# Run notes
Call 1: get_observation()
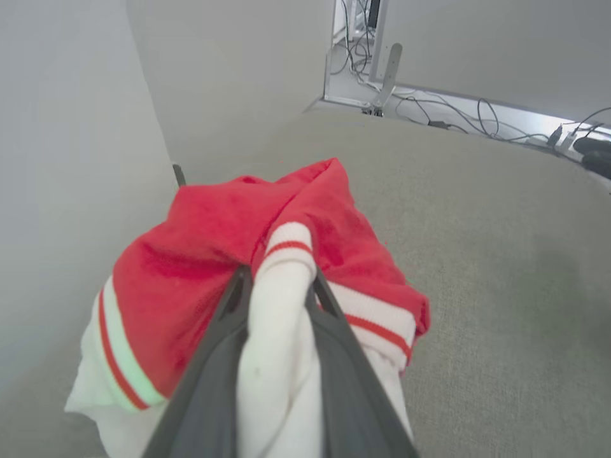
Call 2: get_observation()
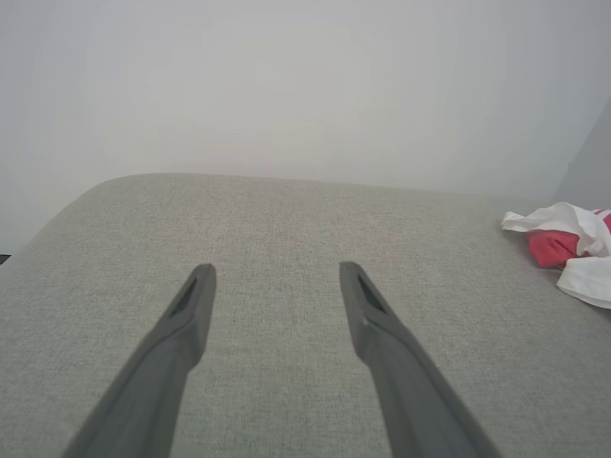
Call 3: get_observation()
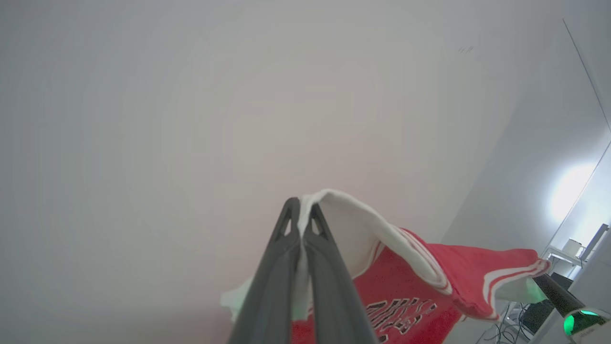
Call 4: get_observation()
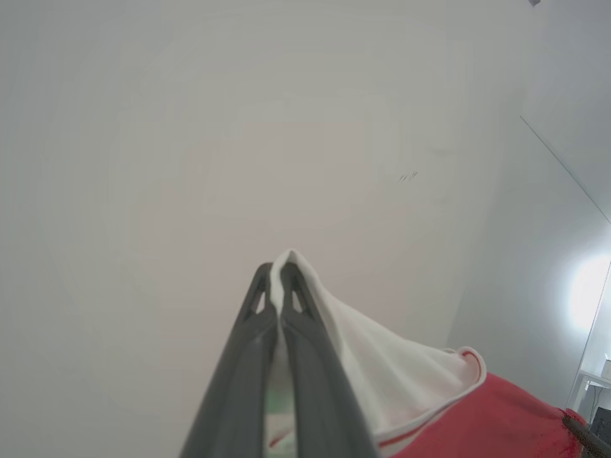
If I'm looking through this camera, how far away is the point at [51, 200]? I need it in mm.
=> 293
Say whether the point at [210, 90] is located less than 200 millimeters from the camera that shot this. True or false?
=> false
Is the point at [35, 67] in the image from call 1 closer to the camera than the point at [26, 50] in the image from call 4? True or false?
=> false
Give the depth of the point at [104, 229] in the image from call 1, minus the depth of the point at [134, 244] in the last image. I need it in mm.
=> 107
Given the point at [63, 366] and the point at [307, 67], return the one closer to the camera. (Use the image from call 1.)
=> point at [63, 366]
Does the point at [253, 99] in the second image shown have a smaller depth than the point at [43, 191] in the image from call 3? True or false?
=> false
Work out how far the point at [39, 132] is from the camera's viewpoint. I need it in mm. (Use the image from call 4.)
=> 277
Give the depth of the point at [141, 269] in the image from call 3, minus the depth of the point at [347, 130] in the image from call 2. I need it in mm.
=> -320
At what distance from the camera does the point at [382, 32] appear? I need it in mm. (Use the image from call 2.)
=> 540
